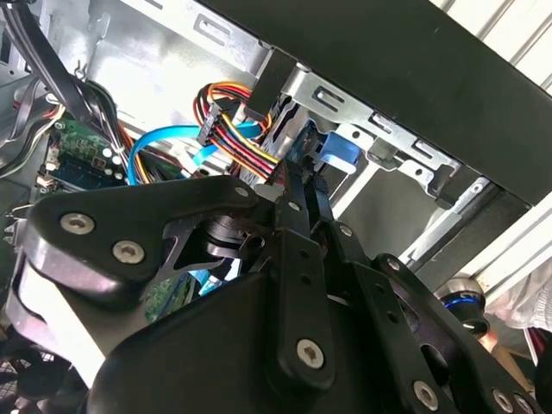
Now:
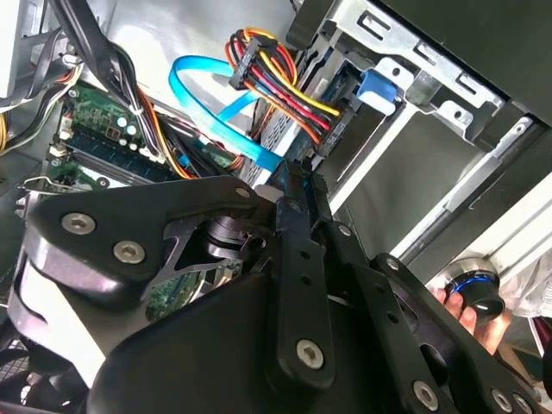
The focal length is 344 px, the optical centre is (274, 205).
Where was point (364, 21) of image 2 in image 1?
[318, 95]
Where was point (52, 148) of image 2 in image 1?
[39, 178]
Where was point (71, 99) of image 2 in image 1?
[57, 131]
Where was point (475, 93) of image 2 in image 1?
[431, 157]
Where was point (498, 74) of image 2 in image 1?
[450, 143]
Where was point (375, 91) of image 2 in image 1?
[336, 154]
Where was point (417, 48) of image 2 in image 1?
[372, 118]
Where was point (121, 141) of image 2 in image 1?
[106, 171]
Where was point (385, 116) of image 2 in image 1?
[348, 174]
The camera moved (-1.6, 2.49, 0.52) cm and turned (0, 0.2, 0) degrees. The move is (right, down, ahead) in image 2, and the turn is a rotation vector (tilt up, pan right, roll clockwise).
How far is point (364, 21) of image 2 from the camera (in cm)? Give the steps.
Match in image 1: (318, 95)
Lens distortion: small
Corrected for the turn = (318, 95) rotated by (0, -0.2, 0) degrees = (317, 95)
Shift in y = 95 - 21 = 74 px
Pixels from centre = 95 - 205 = -110 px
Depth = (focal length × move down - pixels from centre × move ahead) / shift = (344 × 2.49 - (-110) × 0.52) / 74 = (856.56 - (-57.2)) / 74 = 913.76 / 74 = 12.3 cm
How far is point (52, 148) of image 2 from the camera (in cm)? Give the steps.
Match in image 1: (39, 178)
Lens distortion: small
Corrected for the turn = (39, 178) rotated by (0, -0.2, 0) degrees = (37, 178)
Shift in y = 178 - 148 = 30 px
Pixels from centre = 178 - 205 = -27 px
Depth = (focal length × move down - pixels from centre × move ahead) / shift = (344 × 2.49 - (-27) × 0.52) / 30 = (856.56 - (-14.04)) / 30 = 870.6 / 30 = 29.0 cm
